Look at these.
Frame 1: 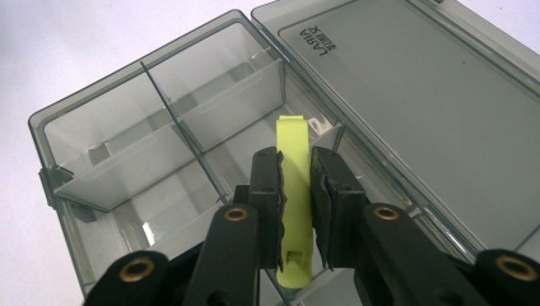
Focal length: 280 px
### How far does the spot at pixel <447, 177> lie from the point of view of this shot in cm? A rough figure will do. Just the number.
15

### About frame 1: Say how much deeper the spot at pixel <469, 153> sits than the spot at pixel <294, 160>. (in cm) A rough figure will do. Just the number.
6

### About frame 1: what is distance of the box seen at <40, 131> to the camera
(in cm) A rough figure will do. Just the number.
14

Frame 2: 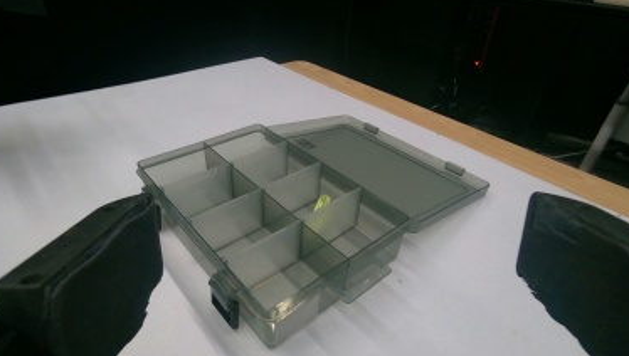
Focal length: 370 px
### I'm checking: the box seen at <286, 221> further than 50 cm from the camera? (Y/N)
N.

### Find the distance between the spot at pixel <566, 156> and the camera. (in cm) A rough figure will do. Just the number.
166

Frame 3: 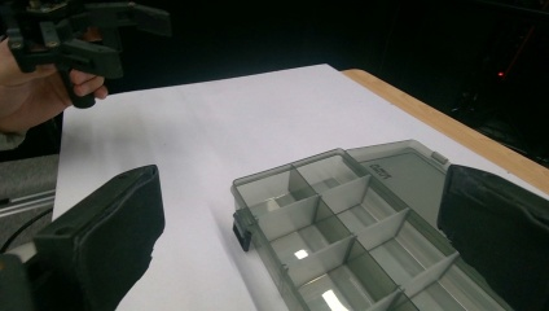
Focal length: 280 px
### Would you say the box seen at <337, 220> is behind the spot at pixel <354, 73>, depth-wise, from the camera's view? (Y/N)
N.

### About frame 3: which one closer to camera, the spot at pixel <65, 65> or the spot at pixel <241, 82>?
spot at pixel <65, 65>

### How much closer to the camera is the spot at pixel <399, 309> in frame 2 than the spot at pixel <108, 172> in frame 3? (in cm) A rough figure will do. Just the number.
7

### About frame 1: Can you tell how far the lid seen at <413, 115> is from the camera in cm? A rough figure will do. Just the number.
17

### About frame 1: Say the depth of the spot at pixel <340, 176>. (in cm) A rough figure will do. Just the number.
8

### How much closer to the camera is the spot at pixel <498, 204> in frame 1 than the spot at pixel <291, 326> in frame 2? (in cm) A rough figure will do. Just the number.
8

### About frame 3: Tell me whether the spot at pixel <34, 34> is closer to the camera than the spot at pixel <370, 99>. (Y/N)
Y.

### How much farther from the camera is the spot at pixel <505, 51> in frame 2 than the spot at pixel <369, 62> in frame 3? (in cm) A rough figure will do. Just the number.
35

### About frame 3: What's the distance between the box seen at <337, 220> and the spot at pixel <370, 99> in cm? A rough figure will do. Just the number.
34

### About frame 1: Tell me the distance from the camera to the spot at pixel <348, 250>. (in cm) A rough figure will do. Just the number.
8

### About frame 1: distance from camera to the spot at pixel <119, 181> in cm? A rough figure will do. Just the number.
14

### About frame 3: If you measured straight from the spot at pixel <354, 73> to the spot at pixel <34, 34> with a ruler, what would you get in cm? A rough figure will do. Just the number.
57

